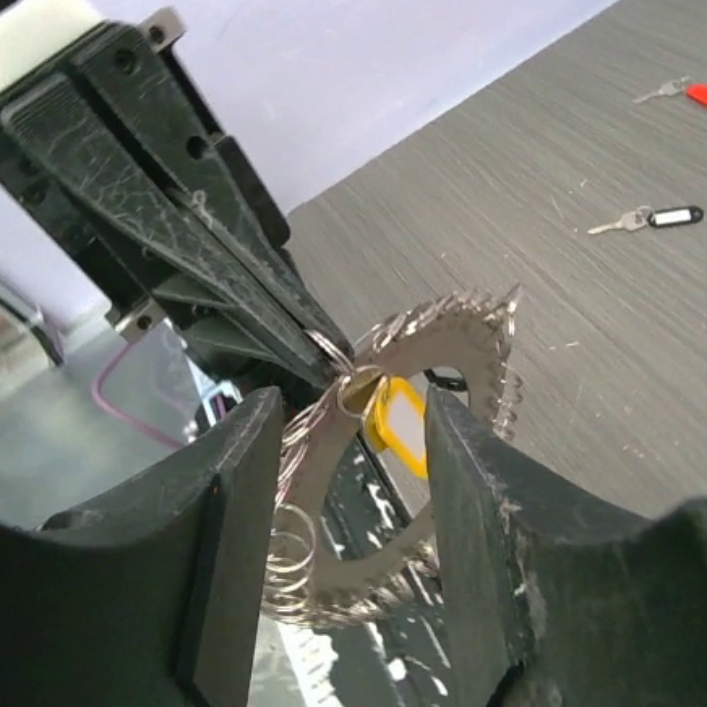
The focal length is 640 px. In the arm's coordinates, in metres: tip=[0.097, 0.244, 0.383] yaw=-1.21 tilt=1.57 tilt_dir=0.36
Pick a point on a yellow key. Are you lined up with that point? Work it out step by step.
Yellow key: at (393, 427)
Where the gripper would land if lowered straight down: (572, 689)
Offset right in the picture ≈ -0.009 m
Offset up in the picture ≈ 0.027 m
Picture right, in the arm's axes = (cos(yaw), sin(yaw)) = (cos(-1.21), sin(-1.21)) = (0.353, -0.936)
Picture up, in the arm's axes = (-sin(yaw), cos(yaw)) = (0.936, 0.353)
Move = offset right · picture right + offset up · picture up = -0.009 · (0.353, -0.936) + 0.027 · (0.936, 0.353) = (0.022, 0.018) m
New position = tip + move = (0.097, 0.244) + (0.022, 0.018) = (0.119, 0.262) m
Length of the move = √(0.022² + 0.018²) = 0.028 m
Lined up (within 0.02 m)? 0.028 ≥ 0.02, so no
